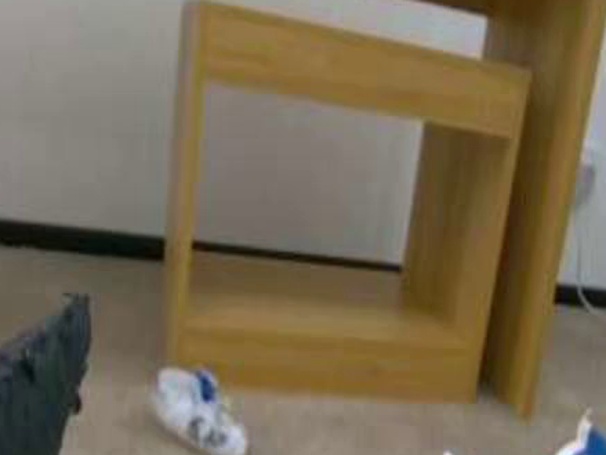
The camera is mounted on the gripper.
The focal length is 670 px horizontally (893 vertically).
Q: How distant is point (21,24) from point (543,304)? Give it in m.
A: 1.22 meters
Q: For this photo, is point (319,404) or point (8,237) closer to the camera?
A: point (319,404)
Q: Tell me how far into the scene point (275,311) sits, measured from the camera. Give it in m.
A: 1.21 meters
